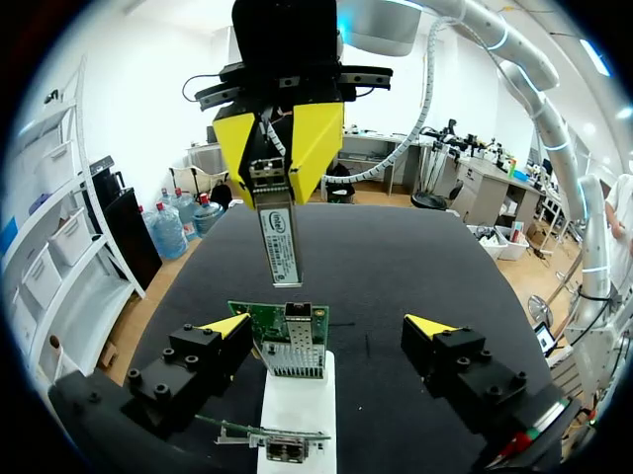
How far apart, point to point, are the white stand seen at (297, 405) and the network port seen at (299, 314)? [m] approximately 0.15 m
I need to know: is the network port seen at (299, 314) nearer the camera than the optical module seen at (280, 238) is? no
camera to the white stand seen at (297, 405) distance pls
[m] approximately 0.17 m
Where along the depth axis is the surface at (497, 208), counting from the camera? [m] approximately 1.50 m
